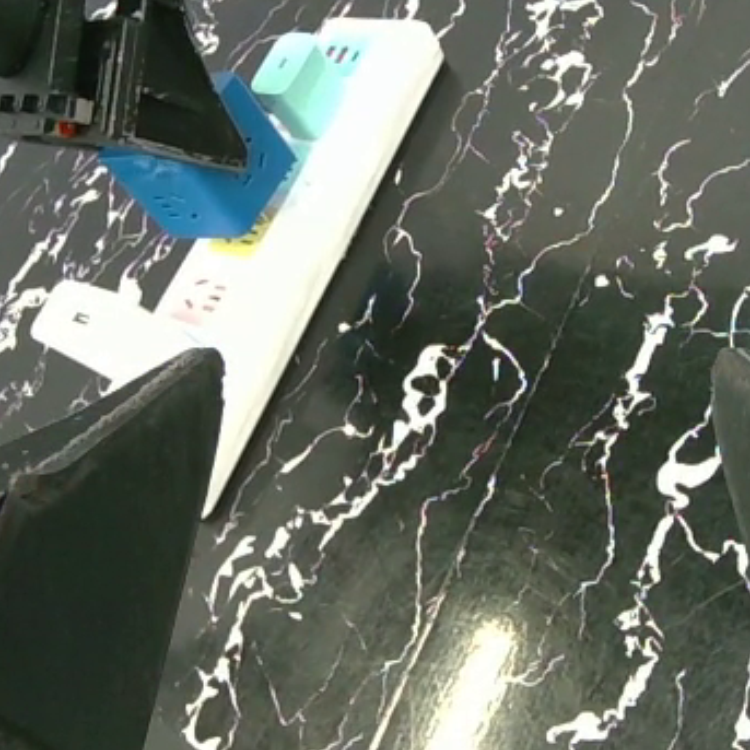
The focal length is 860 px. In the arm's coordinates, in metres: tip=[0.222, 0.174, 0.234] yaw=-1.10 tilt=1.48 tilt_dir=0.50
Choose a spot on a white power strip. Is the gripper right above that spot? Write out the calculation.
White power strip: pixel (243, 296)
Where the gripper would land: (682, 624)
Offset right in the image ≈ -0.196 m
Offset up in the image ≈ 0.168 m
Image right, in the arm's axes = (cos(yaw), sin(yaw)) = (cos(-1.10), sin(-1.10)) = (0.454, -0.891)
Image up, in the arm's axes = (-sin(yaw), cos(yaw)) = (0.891, 0.454)
Move = offset right × image right + offset up × image up = -0.196 × (0.454, -0.891) + 0.168 × (0.891, 0.454) = (0.061, 0.251) m
Goal = tip + move = (0.222, 0.174) + (0.061, 0.251) = (0.283, 0.425) m
Length of the move = √(0.061² + 0.251²) = 0.258 m
Lined up (within 0.02 m)? 0.258 ≥ 0.02, so no
